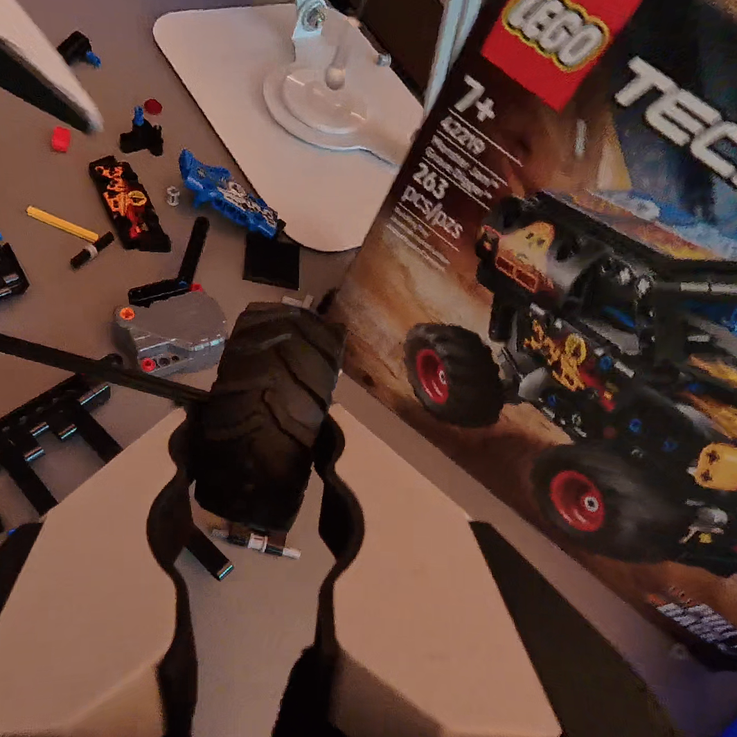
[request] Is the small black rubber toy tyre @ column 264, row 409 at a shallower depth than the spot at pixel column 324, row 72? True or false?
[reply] true
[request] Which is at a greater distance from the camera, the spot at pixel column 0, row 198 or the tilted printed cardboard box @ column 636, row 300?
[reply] the spot at pixel column 0, row 198
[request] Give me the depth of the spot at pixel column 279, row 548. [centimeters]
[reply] 23.2 cm
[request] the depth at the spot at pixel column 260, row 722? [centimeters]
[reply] 19.6 cm
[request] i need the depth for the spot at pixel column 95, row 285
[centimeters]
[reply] 27.8 cm
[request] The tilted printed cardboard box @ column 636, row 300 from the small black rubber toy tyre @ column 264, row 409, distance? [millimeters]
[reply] 147 mm
